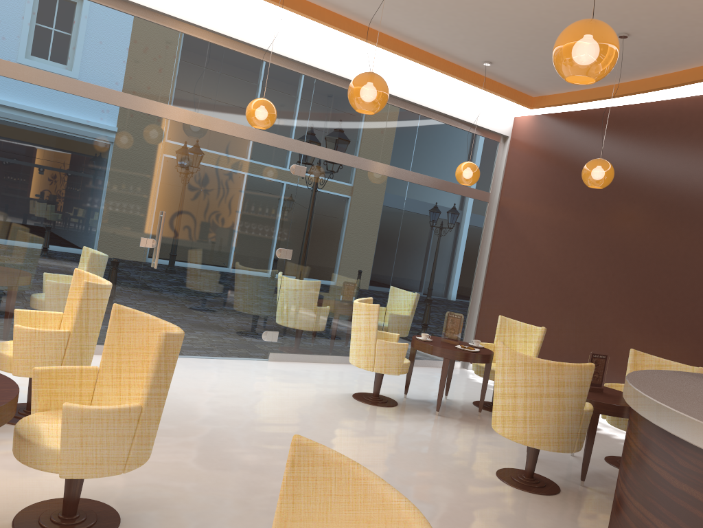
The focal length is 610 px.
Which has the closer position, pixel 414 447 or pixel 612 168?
pixel 414 447

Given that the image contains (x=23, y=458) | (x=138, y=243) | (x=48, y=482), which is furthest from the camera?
(x=138, y=243)

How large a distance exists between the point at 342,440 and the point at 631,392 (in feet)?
8.14

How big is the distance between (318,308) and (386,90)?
12.5 feet

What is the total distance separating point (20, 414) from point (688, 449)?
4.02 meters

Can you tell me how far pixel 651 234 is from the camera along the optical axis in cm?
694

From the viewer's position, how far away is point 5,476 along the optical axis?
328 centimetres

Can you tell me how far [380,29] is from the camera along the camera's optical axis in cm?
692

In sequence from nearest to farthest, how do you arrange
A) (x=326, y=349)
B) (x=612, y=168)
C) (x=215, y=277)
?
1. (x=612, y=168)
2. (x=215, y=277)
3. (x=326, y=349)

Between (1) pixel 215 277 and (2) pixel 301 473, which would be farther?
(1) pixel 215 277

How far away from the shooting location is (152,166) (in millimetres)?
6275

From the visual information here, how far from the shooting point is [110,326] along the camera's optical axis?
3252mm

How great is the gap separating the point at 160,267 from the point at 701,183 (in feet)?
19.1

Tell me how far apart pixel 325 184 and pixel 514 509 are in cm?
450

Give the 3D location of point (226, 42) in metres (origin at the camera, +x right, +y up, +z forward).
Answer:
(-1.34, 2.38, 6.53)

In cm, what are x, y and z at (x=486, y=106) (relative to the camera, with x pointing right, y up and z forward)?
(191, 222, 863)

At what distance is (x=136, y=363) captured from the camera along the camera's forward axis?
3.22 m

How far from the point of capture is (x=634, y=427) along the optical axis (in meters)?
3.01

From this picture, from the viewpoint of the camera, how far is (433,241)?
335 inches

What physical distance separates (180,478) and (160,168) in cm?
365

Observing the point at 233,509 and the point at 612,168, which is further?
the point at 612,168

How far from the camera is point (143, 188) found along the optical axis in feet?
20.5

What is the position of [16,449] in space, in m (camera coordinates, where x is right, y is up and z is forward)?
(-1.50, -0.83, 2.72)
